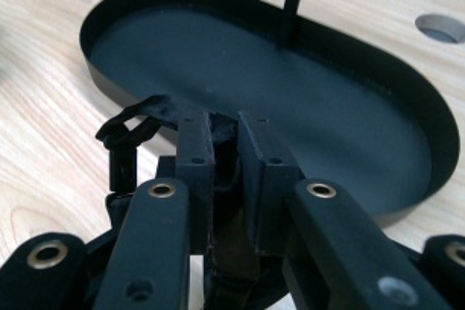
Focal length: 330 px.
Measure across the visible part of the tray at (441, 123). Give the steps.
Physical span ≈ 29.7 cm
Opposite edges: (95, 9), (454, 166)
Span in the image = sqrt((454 - 95)^2 + (166 - 9)^2) = 392 px
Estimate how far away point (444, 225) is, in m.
0.20
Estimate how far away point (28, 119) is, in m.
0.25
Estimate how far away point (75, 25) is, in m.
0.33
